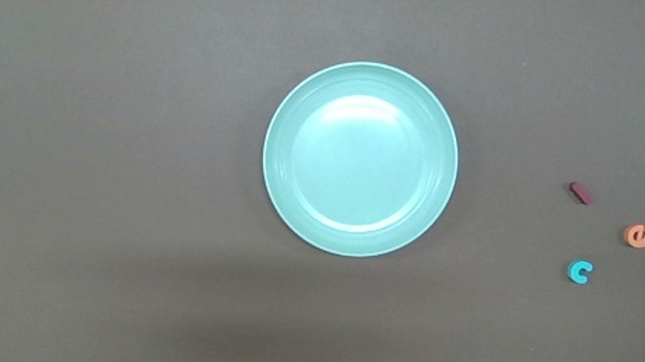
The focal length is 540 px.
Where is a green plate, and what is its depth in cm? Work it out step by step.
Pixel: (360, 158)
Edges: (262, 160), (458, 160)
Apparent size = 458 - 262 = 196 px
True size ≈ 19.9 cm
Depth = focal length * true size / apparent size = 540 * 19.9 / 196 = 54.8 cm
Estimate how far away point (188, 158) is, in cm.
57.8
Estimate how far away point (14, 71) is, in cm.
56.8
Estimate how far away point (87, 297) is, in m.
0.60
